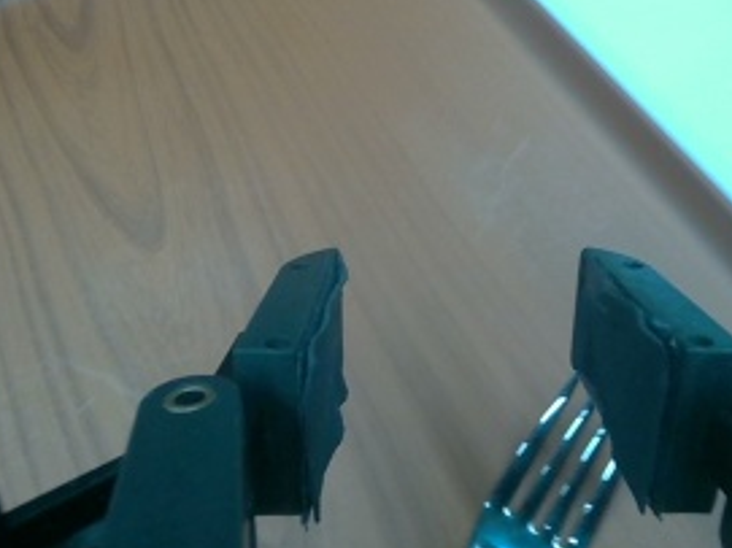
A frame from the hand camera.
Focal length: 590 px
Q: For this image, determine the depth of the surface at column 193, row 433. Answer in a sentence.
A: The camera is 2.5 in from the surface at column 193, row 433.
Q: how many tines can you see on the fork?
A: four tines
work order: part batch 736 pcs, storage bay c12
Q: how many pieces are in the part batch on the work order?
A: 736 pcs
Q: How far is the point at column 106, row 139 from me, looking through this camera? Tell me briefly.
A: Depth: 8.2 in.
Q: Could you estimate how far the surface at column 144, row 276 is from the camera? Tell me briefly.
A: Estimated at 7.2 in.
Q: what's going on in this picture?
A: a dark two-fingered gripper is held open over a wood-grain surface, with a shiny metal fork partly in view at the bottom.
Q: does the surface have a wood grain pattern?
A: yes, it has a wood grain pattern.
